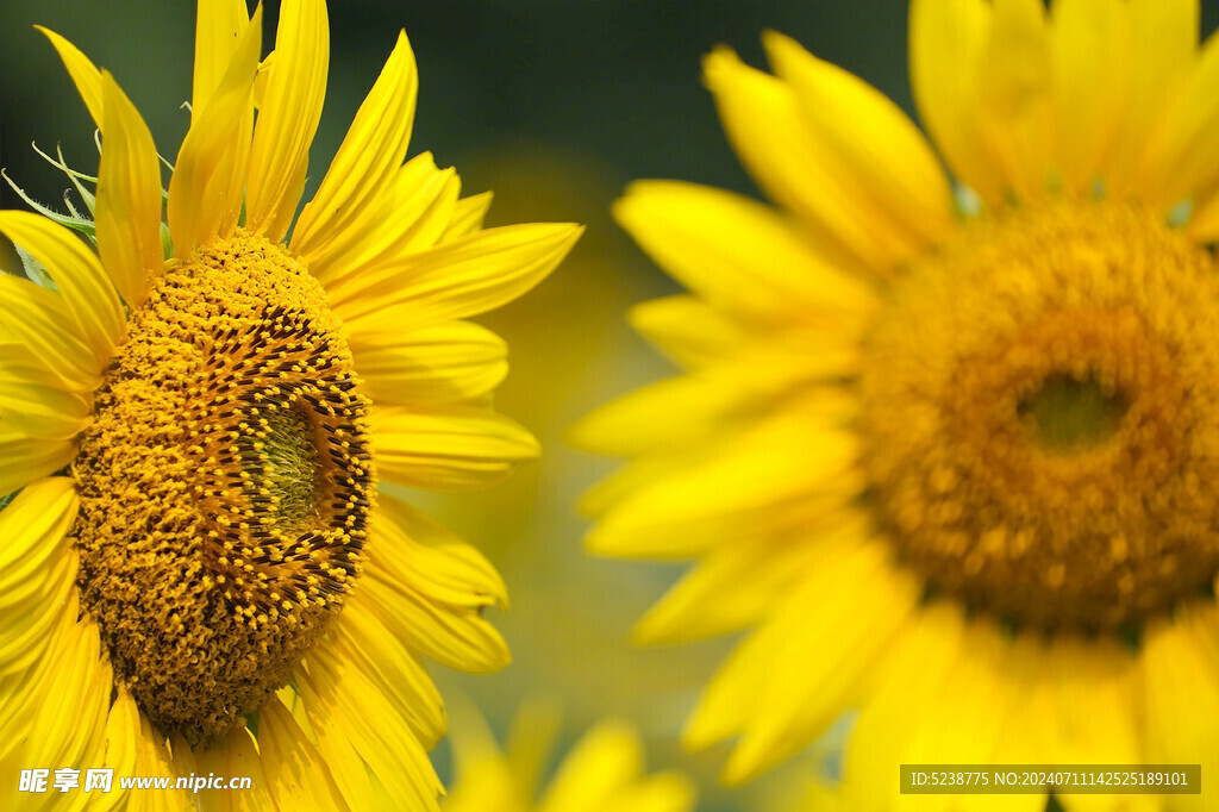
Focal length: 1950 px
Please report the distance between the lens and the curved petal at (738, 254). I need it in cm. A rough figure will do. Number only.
48
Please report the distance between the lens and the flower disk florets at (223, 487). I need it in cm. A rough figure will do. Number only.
46
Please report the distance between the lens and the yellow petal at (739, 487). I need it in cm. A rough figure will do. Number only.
48
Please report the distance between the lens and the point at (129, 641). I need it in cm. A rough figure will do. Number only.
45
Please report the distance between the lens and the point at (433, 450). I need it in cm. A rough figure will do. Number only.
50
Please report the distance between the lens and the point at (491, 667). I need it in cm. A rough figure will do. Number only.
51
